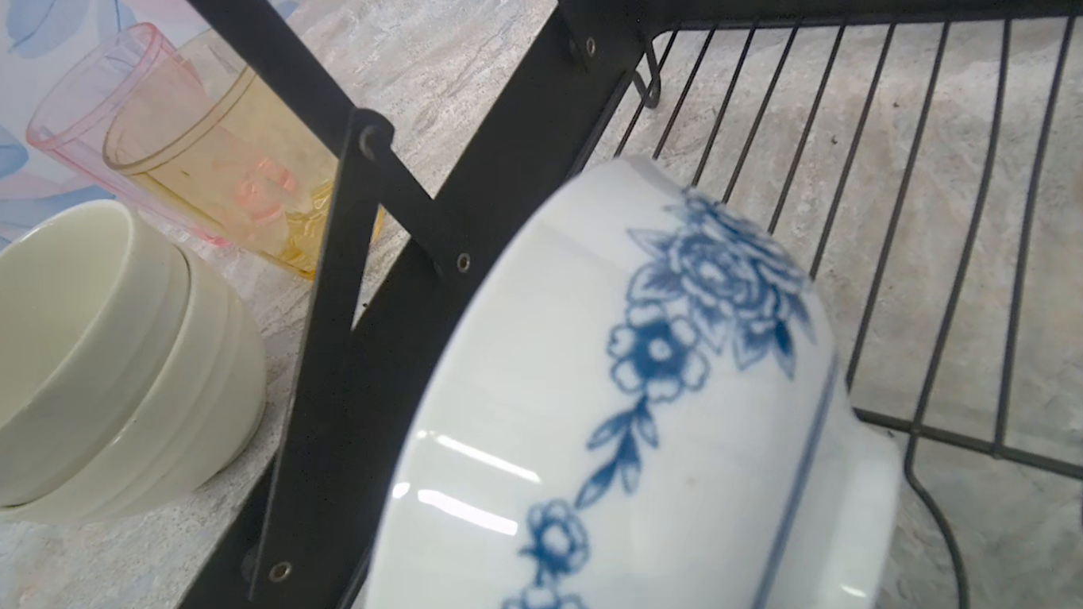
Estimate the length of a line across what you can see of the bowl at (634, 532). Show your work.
Physical span ≈ 6.6 cm
Edges: (408, 435), (886, 552)
Apparent span = √((886 - 408)² + (552 - 435)²) = 492 px
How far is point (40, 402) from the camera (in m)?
0.17
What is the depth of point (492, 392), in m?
0.06
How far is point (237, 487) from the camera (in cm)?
24.4
